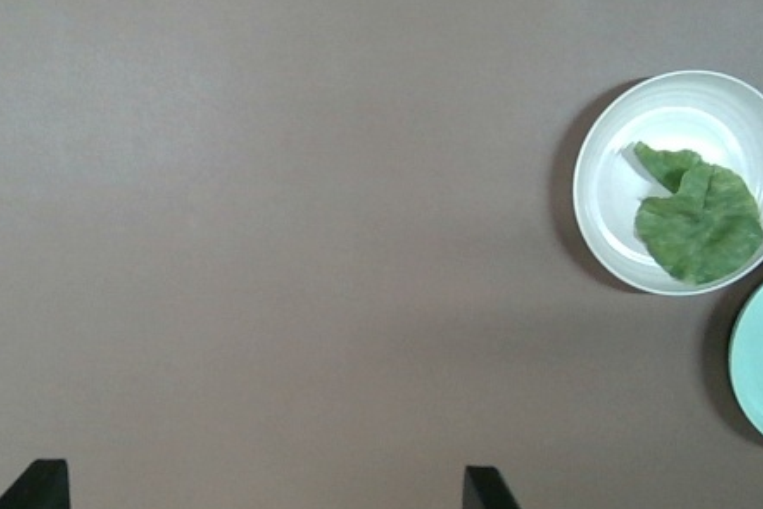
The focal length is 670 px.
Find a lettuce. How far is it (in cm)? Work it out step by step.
Location: (699, 218)
Endpoints: (696, 153), (702, 284)
Apparent size = sqrt((702 - 696)^2 + (284 - 153)^2) = 131 px
Real size ≈ 11.8 cm
Distance from the camera = focal length * real size / apparent size = 670 * 11.8 / 131 = 60.4 cm
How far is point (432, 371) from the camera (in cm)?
63.2
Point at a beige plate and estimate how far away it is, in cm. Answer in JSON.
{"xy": [693, 109], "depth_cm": 59.4}
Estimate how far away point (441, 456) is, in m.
0.642
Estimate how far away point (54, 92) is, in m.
0.604
